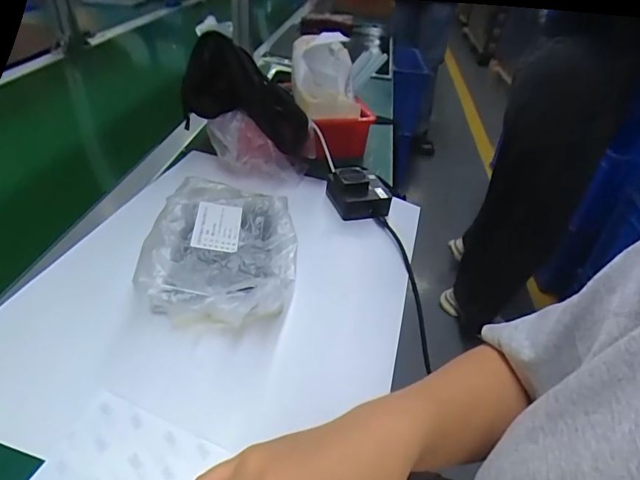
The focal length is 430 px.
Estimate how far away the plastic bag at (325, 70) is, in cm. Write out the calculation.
Endpoints: (325, 32), (325, 119)
Physical span ≈ 13.6 cm
Span in the image = 119 − 32 = 87 px
Depth = focal length × physical span ÷ span in the image = 430 × 13.6 ÷ 87 = 67.2 cm
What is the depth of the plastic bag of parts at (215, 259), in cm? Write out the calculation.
Endpoints: (138, 257), (296, 256)
Physical span ≈ 17.2 cm
Span in the image = √((296 − 138)² + (257 − 256)²) = 158 px
Depth = focal length × physical span ÷ span in the image = 430 × 17.2 ÷ 158 = 46.8 cm
